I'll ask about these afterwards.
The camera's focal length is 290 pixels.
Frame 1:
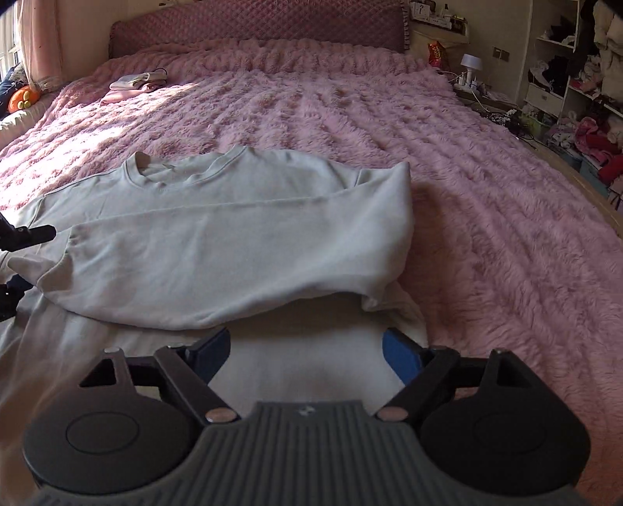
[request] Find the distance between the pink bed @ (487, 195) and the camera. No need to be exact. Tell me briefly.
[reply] Looks like 34 cm.
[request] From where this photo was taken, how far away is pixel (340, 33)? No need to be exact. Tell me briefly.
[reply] It's about 140 cm away.
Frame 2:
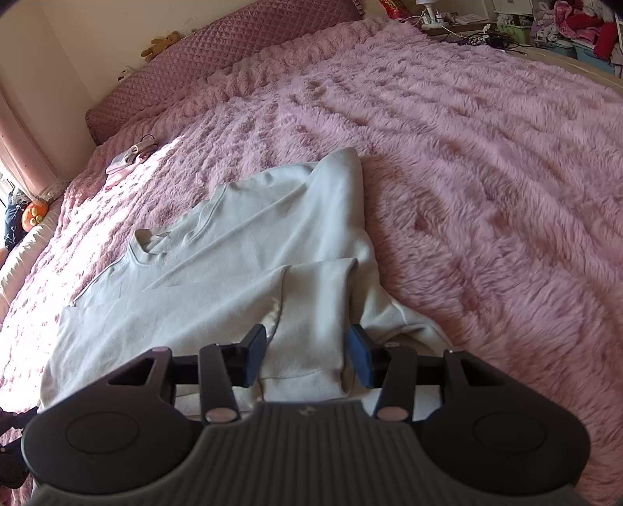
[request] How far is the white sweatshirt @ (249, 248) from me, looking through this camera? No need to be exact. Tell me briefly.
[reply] I'd estimate 28 cm.
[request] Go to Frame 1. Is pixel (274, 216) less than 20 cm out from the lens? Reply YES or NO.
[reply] NO
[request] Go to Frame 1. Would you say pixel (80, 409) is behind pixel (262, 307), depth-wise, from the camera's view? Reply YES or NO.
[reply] NO
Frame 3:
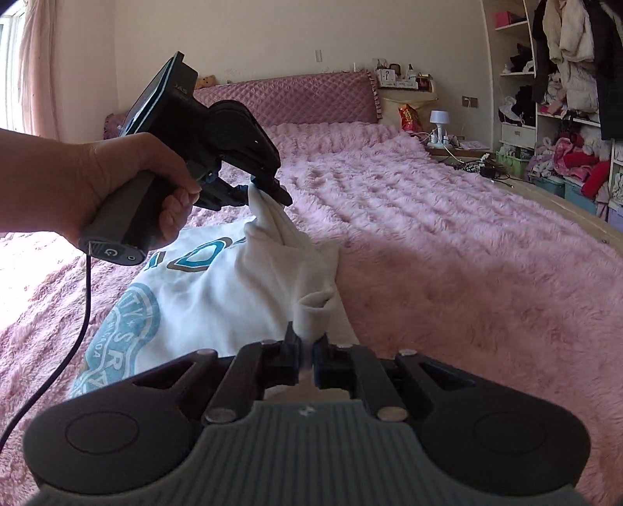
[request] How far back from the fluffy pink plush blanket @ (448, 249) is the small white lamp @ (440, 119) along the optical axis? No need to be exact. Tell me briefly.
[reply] Something like 91 cm.
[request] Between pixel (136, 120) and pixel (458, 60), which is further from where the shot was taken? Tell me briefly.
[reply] Pixel (458, 60) lies farther out.
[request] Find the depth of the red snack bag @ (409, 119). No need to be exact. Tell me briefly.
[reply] Roughly 164 cm.
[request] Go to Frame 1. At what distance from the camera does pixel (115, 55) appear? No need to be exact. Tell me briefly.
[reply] 137 cm or so.
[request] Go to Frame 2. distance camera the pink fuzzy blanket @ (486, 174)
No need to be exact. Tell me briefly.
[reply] The camera is 21 cm from the pink fuzzy blanket @ (486, 174).
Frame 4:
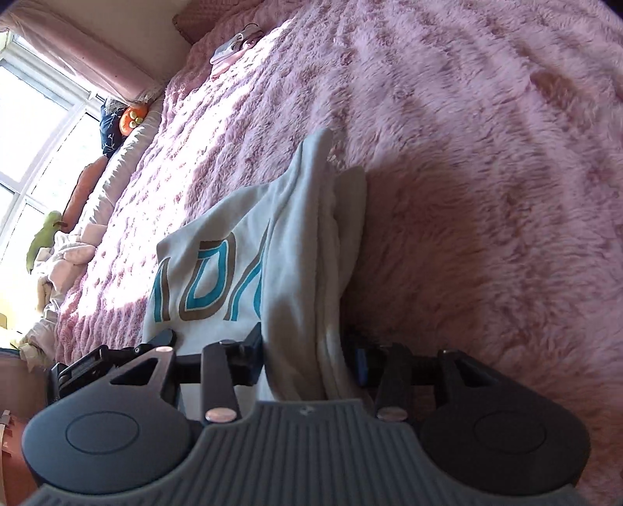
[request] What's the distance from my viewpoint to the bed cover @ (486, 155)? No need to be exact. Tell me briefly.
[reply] It's about 15 cm away.
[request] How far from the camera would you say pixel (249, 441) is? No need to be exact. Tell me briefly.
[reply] Around 5 cm.
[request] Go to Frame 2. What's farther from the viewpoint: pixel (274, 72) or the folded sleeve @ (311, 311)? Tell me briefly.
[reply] My answer is pixel (274, 72).
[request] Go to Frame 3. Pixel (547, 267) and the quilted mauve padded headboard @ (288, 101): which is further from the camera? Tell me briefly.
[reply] That's the quilted mauve padded headboard @ (288, 101).
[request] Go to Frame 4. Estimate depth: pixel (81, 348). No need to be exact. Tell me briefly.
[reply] Close to 60 cm.
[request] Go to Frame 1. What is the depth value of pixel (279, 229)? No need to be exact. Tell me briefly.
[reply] About 27 cm.
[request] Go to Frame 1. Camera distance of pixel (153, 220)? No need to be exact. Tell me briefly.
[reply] I'd say 28 cm.
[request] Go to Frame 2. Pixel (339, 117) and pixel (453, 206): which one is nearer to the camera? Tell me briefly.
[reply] Pixel (453, 206).
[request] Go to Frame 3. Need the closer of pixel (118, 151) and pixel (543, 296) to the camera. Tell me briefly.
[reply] Pixel (118, 151) is the nearer one.
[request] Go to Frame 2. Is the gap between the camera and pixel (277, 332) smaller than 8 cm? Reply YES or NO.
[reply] NO
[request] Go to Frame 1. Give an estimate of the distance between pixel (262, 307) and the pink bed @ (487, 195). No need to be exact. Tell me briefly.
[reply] The distance is about 33 cm.
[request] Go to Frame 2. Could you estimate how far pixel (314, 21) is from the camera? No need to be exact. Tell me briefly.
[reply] 133 cm from the camera.
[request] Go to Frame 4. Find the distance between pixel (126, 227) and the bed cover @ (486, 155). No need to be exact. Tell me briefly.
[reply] I get 83 cm.
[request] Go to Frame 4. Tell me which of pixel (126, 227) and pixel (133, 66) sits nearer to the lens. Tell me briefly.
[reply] Pixel (126, 227) is the nearer one.
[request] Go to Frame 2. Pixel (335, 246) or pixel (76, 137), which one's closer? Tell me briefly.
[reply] Pixel (335, 246), it seems.
